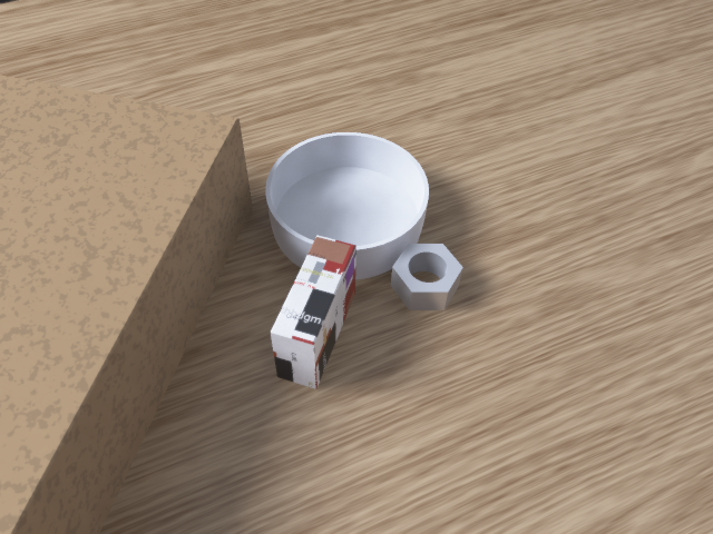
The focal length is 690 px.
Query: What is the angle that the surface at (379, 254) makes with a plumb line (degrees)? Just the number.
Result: 2
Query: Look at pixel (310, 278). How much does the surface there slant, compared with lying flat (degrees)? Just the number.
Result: 0
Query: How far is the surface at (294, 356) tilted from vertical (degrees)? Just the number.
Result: 0
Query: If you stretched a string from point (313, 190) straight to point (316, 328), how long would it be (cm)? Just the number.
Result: 12.9
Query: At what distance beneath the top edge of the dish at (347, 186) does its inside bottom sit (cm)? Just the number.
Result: 2.5
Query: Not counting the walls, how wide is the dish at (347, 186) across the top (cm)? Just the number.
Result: 8.5
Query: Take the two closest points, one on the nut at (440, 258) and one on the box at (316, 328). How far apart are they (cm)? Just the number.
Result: 2.0
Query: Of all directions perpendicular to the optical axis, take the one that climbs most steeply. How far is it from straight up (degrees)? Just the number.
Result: 52
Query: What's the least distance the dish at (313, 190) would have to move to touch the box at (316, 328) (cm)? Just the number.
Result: 0.4
